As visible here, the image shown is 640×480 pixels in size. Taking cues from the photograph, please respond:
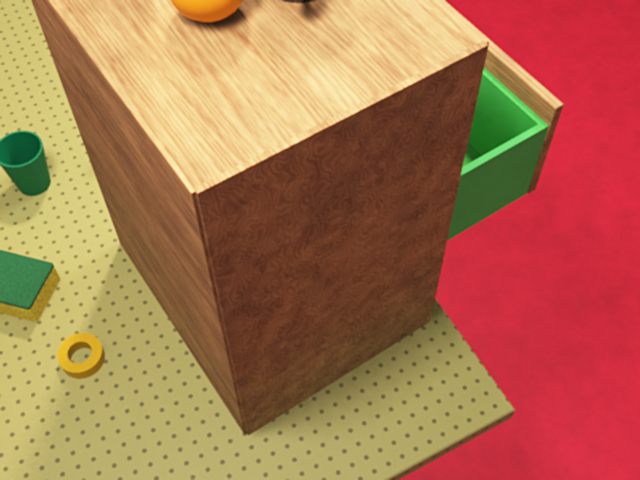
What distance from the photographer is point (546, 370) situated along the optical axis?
6.239 feet

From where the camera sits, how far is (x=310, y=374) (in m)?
1.022

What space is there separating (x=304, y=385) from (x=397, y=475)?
0.157 metres

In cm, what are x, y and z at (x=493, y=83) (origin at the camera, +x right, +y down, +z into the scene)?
(20.3, -18.3, 97.9)

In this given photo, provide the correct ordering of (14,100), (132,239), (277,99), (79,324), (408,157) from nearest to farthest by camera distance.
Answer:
(277,99) < (408,157) < (132,239) < (79,324) < (14,100)

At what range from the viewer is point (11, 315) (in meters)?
1.142

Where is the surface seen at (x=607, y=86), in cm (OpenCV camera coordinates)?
(82.6, -44.1, 240.2)

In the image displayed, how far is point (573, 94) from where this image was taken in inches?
93.92

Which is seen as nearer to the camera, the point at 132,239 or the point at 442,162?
the point at 442,162

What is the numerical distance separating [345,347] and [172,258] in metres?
0.269

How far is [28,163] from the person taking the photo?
3.910 ft

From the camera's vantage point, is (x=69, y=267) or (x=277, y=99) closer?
(x=277, y=99)

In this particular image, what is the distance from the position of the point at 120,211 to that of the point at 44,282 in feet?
0.596

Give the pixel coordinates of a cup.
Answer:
[22,152]

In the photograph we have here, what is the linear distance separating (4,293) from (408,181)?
605mm

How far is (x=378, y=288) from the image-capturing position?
0.957 meters

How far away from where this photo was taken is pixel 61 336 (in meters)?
1.127

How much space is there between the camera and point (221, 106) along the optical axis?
0.687 m
